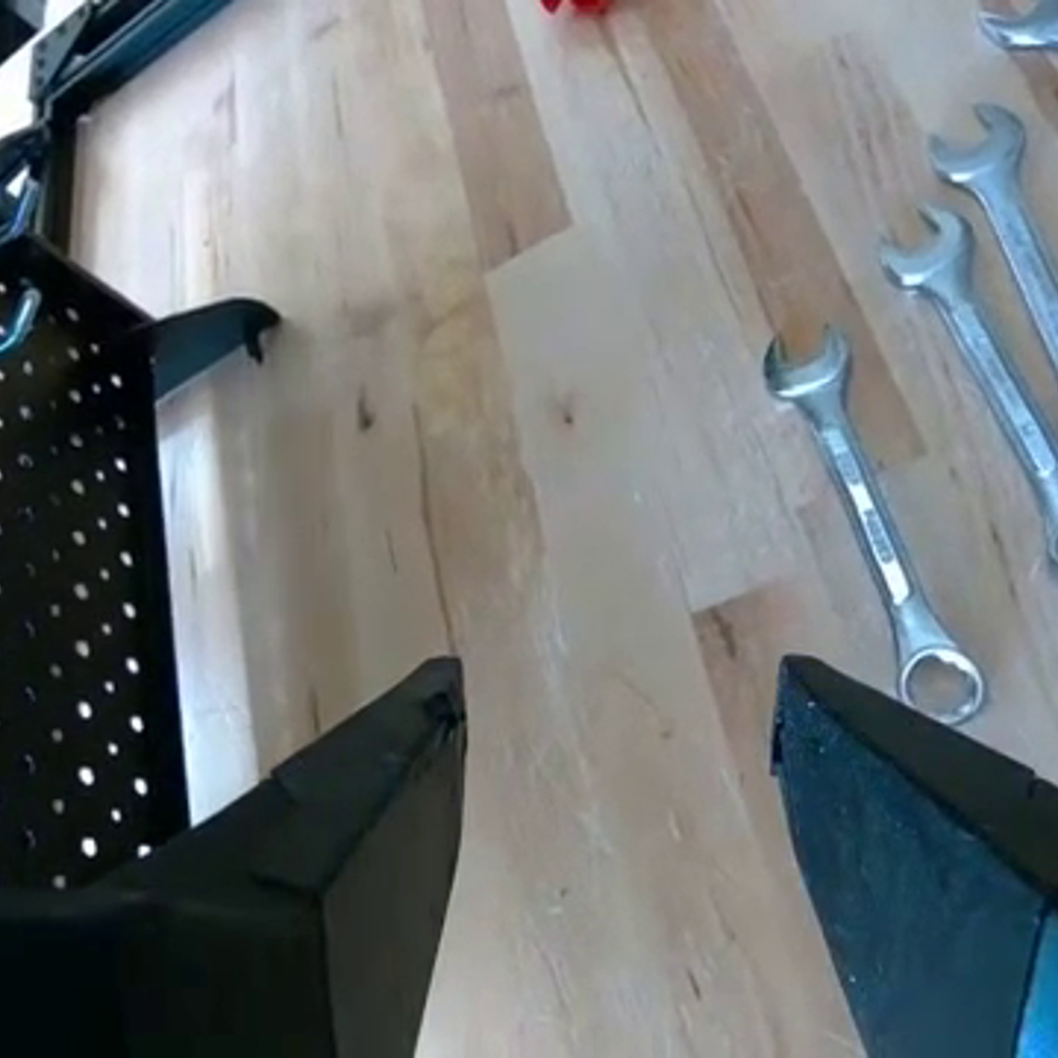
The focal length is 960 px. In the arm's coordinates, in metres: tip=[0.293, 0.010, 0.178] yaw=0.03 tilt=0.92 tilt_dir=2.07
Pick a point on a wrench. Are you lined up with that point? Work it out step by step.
Wrench: at (806, 383)
Going straight down, the gripper lands at: (934, 862)
Gap right in the picture ≈ -0.014 m
Gap up in the picture ≈ 0.153 m
Picture right, in the arm's axes = (cos(yaw), sin(yaw)) = (cos(0.03), sin(0.03)) = (1.000, 0.030)
Picture up, in the arm's axes = (-sin(yaw), cos(yaw)) = (-0.030, 1.000)
Move = gap right × picture right + gap up × picture up = -0.014 × (1.000, 0.030) + 0.153 × (-0.030, 1.000) = (-0.019, 0.153) m
Goal = tip + move = (0.293, 0.010) + (-0.019, 0.153) = (0.274, 0.163) m
Distance to move = √((-0.019)² + 0.153²) = 0.154 m
Lined up (within 0.02 m)? 0.154 ≥ 0.02, so no
